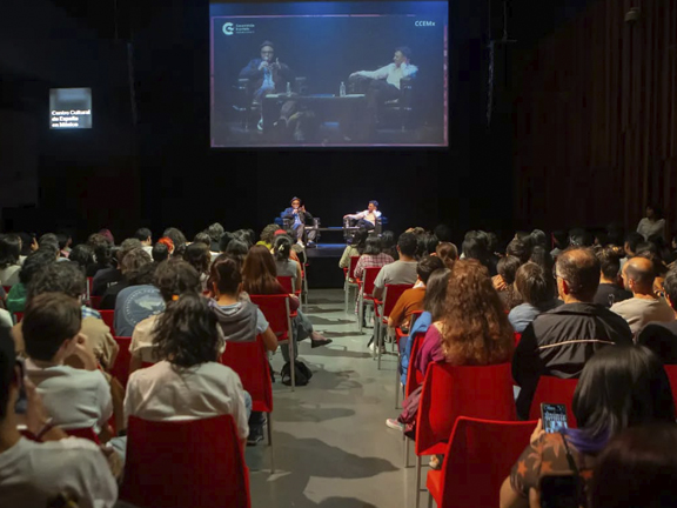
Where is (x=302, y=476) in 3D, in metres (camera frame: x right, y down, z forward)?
(-0.19, 1.15, 3.85)

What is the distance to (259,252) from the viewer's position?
5372 mm

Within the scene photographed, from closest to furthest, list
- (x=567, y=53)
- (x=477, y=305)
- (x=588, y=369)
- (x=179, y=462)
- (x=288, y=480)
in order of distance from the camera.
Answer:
(x=588, y=369) → (x=179, y=462) → (x=477, y=305) → (x=288, y=480) → (x=567, y=53)

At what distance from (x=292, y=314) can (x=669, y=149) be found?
22.0 ft

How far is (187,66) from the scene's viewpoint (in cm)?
1351

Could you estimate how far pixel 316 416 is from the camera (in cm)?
491

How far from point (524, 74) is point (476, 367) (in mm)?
12008

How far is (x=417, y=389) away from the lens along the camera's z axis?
3324 mm

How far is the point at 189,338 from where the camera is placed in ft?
8.37

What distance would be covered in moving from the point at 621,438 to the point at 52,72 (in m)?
13.6

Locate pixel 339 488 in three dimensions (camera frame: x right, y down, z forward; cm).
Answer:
(0, 116, 369)

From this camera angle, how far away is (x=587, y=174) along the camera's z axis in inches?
474

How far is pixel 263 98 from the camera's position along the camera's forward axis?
42.2 ft

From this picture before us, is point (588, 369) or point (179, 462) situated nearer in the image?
point (588, 369)

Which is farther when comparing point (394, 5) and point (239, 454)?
point (394, 5)

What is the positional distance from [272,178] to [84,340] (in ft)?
38.3

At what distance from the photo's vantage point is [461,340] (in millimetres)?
3121

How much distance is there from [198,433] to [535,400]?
1.34 metres

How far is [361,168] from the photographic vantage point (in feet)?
46.4

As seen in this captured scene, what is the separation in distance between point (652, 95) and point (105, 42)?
30.2ft

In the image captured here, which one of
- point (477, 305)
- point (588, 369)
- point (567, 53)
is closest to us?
point (588, 369)

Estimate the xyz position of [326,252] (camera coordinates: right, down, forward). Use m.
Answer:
(-0.20, -0.03, 11.88)
